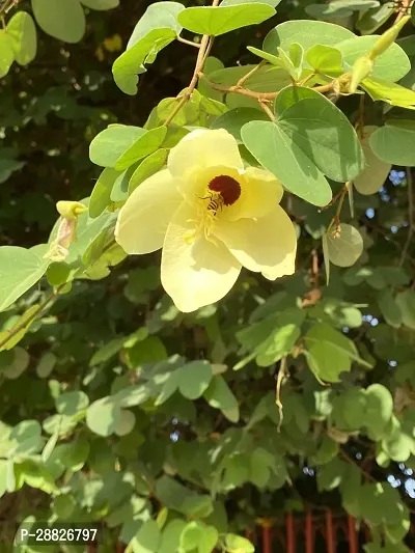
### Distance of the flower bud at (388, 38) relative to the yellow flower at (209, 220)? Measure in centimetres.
9.3

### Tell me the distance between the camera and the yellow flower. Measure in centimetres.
33.2

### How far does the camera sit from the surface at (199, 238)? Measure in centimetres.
33.2

